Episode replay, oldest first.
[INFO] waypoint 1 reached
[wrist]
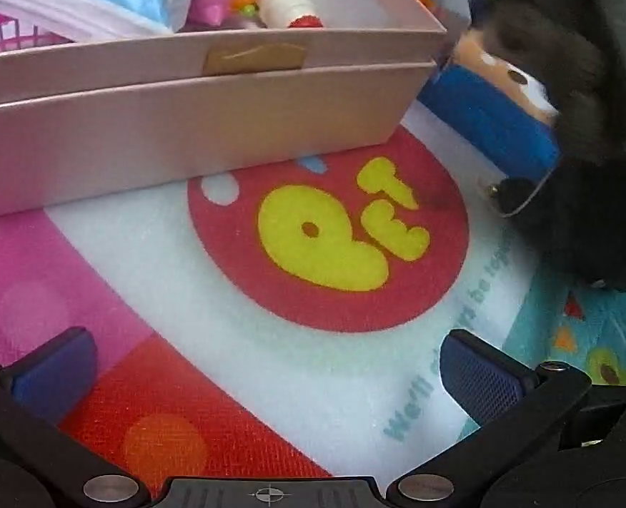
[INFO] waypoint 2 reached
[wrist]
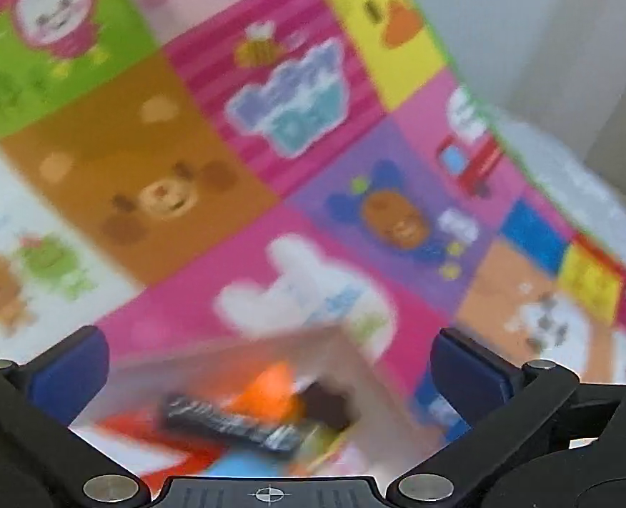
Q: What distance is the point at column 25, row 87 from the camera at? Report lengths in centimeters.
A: 42.5 cm.
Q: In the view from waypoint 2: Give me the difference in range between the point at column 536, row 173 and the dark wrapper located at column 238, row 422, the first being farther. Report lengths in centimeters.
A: 65.1 cm.
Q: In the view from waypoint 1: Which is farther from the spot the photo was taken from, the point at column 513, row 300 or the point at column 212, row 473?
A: The point at column 513, row 300.
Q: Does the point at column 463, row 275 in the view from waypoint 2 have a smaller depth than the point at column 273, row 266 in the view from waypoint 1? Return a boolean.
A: False
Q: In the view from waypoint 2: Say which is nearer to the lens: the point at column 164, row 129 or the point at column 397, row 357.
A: The point at column 397, row 357.
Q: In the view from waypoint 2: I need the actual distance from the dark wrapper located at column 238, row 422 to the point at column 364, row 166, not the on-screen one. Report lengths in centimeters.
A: 38.3 cm.
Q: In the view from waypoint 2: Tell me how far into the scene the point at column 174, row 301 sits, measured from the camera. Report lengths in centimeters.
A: 37.7 cm.
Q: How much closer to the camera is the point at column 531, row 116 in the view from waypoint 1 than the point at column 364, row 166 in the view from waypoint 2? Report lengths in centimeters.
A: 27.8 cm.
